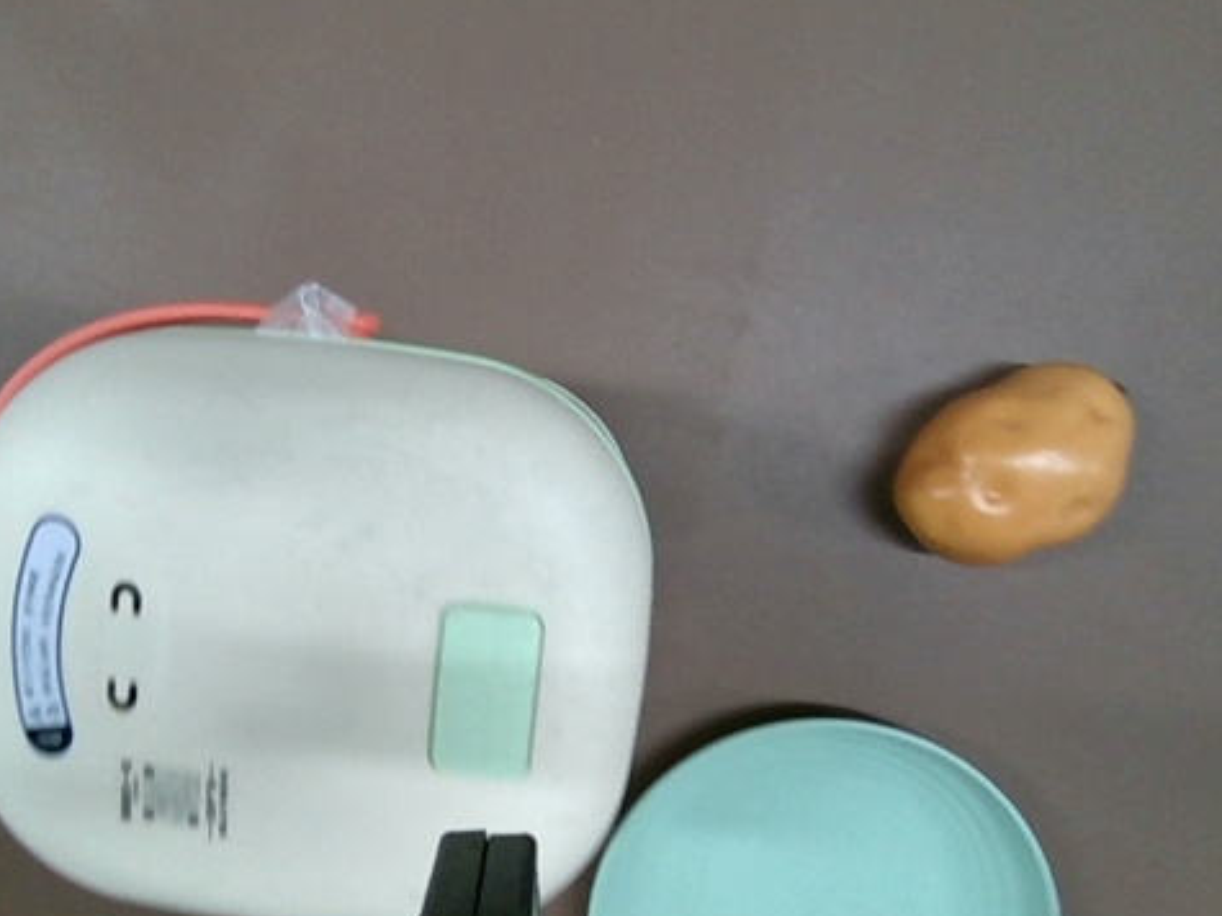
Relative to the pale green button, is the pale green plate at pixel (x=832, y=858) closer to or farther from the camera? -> farther
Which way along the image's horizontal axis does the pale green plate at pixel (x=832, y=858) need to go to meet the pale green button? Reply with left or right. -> left
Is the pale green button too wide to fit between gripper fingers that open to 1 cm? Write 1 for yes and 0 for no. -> 1
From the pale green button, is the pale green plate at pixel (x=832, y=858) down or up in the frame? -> down
